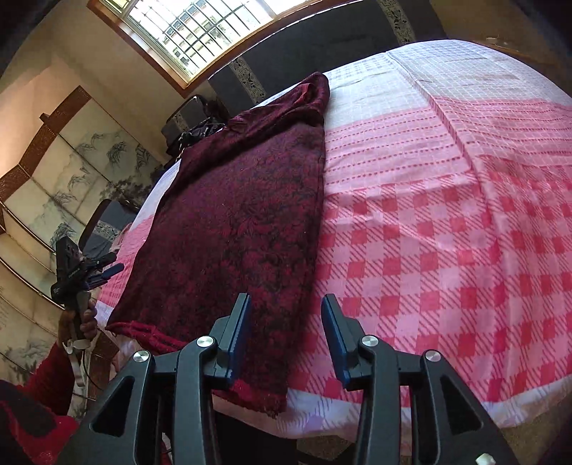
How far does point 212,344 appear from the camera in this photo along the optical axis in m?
0.072

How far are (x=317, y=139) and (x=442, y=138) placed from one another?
0.146 metres

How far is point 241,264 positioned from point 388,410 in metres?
0.154

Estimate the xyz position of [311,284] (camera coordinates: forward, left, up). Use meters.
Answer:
(0.151, -0.018, -0.029)

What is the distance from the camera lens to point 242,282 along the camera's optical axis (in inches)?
6.48

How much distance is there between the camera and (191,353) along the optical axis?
6.7 cm

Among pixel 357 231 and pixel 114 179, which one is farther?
pixel 114 179

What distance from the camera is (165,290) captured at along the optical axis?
23.4 centimetres

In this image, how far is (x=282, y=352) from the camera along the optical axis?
0.113 metres

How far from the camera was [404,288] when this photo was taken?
118mm

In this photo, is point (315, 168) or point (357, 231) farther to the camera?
point (315, 168)

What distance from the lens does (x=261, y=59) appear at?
999 millimetres

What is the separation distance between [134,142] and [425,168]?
2.423 m

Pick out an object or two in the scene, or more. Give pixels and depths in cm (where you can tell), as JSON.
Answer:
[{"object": "dark red floral garment", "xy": [243, 215], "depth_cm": 21.9}, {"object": "pink-and-white checked table cover", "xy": [447, 250], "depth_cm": 11.2}, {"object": "painted folding screen", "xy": [54, 179]}]

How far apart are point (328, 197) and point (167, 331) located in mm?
206

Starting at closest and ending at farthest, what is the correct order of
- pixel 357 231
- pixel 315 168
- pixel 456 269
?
pixel 456 269
pixel 357 231
pixel 315 168

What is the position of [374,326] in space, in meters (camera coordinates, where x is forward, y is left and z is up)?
(0.117, -0.054, -0.050)

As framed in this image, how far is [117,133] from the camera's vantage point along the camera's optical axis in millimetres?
1488
